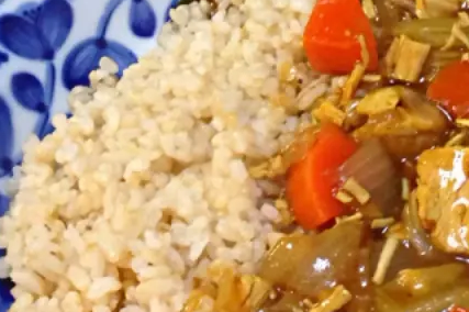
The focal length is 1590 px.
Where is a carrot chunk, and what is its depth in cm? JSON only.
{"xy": [320, 179], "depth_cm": 47.8}
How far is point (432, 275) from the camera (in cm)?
45.6
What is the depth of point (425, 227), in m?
0.465
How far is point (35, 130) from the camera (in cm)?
50.9
